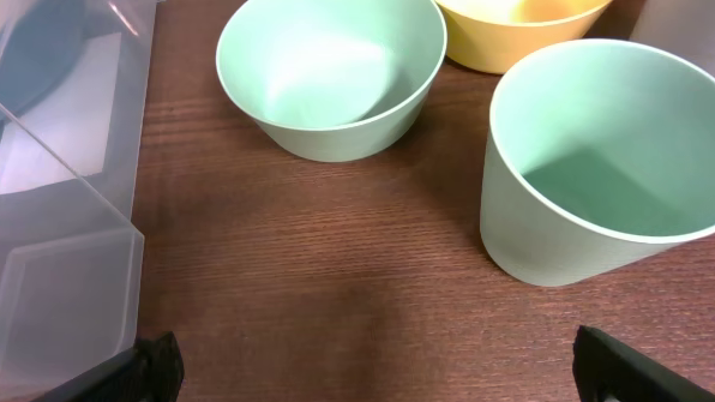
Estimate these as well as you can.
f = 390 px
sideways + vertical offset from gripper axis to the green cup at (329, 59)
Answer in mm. Left by 26mm, up by 55mm
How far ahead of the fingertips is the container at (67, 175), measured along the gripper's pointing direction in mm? 91mm
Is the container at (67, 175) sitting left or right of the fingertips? Left
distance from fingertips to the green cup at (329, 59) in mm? 207mm
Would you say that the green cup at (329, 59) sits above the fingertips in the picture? Yes
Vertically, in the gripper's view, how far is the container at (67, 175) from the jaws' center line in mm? Up by 13mm
